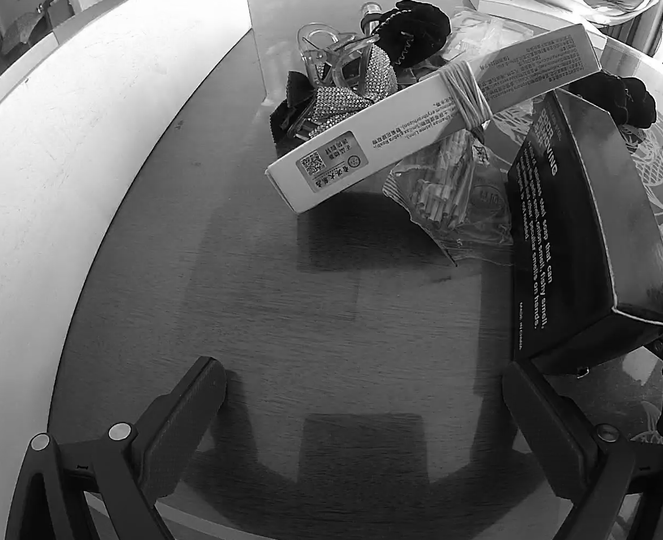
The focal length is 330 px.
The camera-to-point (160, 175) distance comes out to 18 centimetres.
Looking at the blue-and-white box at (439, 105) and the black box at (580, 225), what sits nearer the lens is the black box.
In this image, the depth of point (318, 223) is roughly 15 centimetres.
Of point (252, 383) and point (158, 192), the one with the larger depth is point (158, 192).
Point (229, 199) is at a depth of 16 centimetres.
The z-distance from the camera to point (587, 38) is 8 centimetres.
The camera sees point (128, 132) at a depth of 16 centimetres.
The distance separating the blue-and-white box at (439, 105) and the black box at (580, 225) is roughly 6 centimetres.
